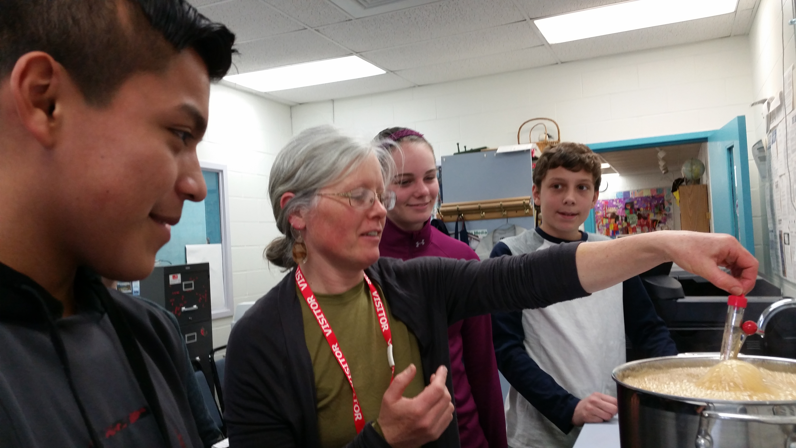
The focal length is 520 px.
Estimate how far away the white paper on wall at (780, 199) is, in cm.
302.3
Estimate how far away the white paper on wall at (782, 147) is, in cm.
278.7
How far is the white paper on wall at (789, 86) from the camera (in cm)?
259.2
